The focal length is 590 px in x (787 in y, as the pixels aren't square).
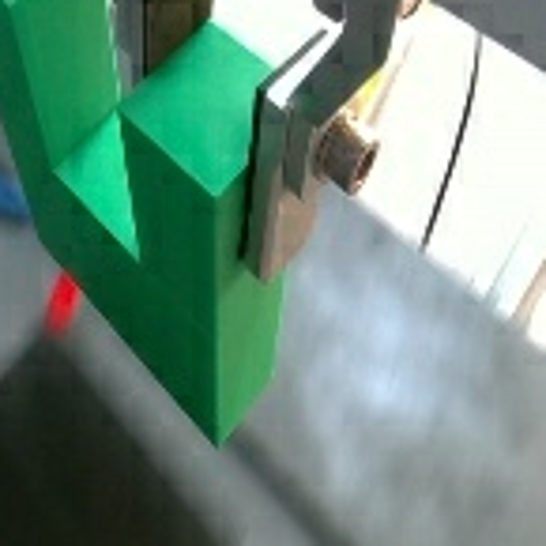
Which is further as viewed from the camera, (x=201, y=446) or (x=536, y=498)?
(x=536, y=498)

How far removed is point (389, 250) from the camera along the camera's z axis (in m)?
0.481

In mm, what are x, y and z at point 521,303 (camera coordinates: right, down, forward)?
(206, 20, 532)

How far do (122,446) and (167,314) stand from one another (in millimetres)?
95

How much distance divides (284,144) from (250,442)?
0.297 meters

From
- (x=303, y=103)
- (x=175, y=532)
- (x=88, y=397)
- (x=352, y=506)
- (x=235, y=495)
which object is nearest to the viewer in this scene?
(x=303, y=103)

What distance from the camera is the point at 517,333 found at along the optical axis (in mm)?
455

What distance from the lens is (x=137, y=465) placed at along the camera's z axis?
23.7 cm

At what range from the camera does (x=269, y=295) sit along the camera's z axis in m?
0.165

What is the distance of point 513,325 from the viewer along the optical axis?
0.459 m

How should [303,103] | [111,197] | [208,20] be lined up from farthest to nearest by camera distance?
1. [111,197]
2. [208,20]
3. [303,103]

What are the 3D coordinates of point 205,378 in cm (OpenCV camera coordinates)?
(-2.0, 2.3, 16.7)

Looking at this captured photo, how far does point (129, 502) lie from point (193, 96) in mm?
145

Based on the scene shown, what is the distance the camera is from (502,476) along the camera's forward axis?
39.9 centimetres

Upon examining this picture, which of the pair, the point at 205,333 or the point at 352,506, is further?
the point at 352,506

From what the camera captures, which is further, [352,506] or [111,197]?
[352,506]

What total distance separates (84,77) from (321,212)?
334 mm

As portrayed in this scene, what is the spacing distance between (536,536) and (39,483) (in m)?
0.326

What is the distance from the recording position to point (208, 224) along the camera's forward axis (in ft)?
0.413

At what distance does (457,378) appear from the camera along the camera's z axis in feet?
1.414

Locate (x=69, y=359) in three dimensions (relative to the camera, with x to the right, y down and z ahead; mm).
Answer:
(-92, 29, 256)

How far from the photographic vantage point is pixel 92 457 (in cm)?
23.6

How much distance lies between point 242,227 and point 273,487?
0.889 ft
